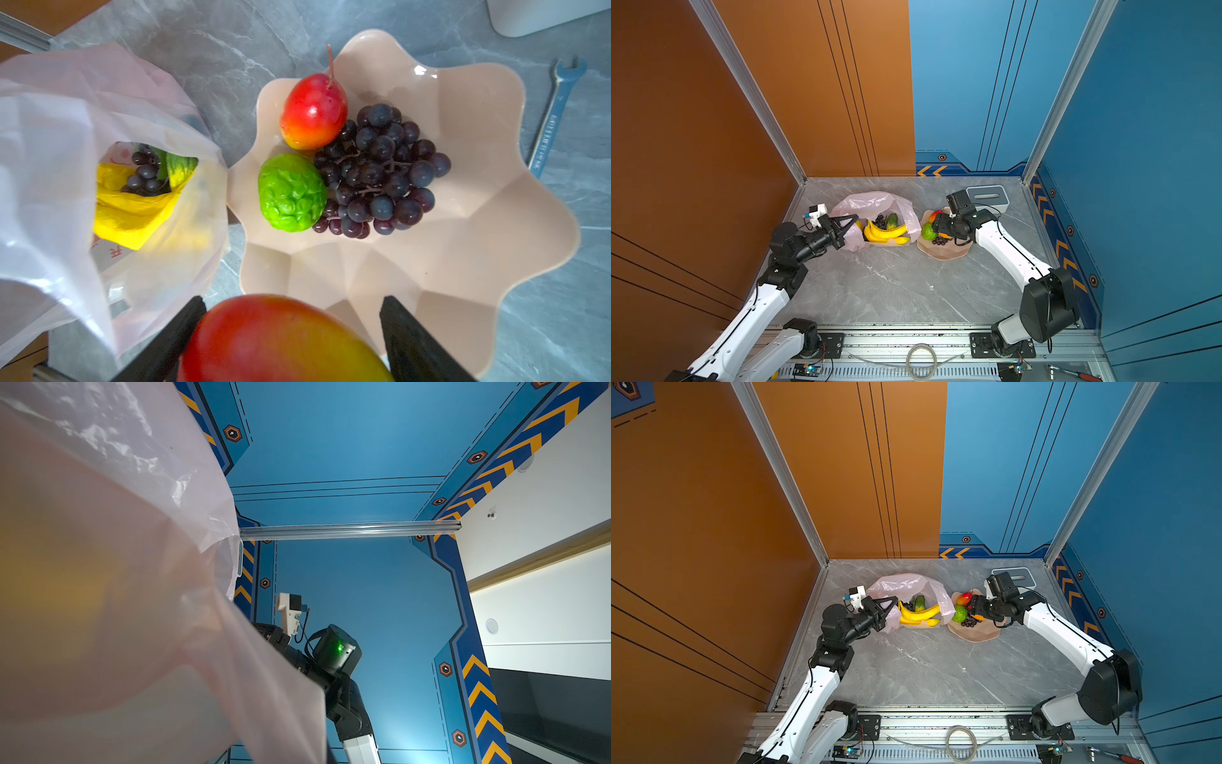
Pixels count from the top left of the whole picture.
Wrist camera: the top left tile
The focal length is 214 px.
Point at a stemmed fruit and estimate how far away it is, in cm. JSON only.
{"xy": [315, 110], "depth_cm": 16.2}
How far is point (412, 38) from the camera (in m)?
0.218
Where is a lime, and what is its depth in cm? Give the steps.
Location: (293, 191)
Opposite edges: (258, 194), (327, 190)
Size in the image = √((327 − 258)² + (194 − 190)²) = 69 px
Physical size ≈ 6.1 cm
Distance from the camera = focal length × physical size ÷ size in the image = 214 × 6.1 ÷ 69 = 18.9 cm
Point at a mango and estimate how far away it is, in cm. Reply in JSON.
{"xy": [277, 341], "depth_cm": 6.7}
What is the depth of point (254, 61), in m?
0.289
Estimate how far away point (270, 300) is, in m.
0.081
